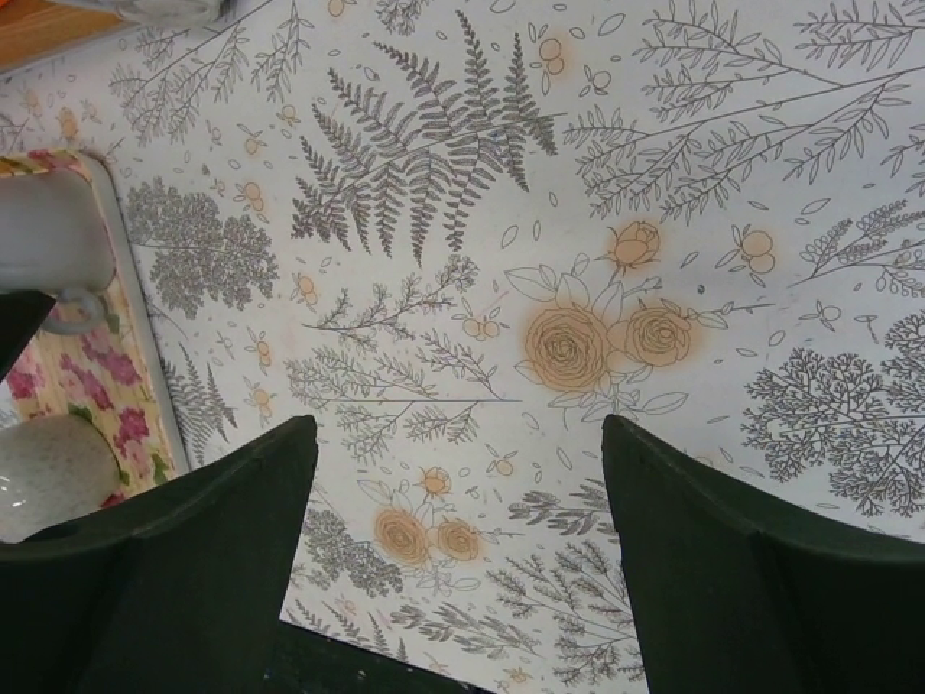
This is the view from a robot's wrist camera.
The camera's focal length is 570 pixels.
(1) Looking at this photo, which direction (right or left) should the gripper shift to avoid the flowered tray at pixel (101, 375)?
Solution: Right
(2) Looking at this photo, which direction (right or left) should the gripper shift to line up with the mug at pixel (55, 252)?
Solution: Left
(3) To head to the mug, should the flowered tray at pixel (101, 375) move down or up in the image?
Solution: Up
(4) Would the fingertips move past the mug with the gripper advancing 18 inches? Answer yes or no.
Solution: Yes
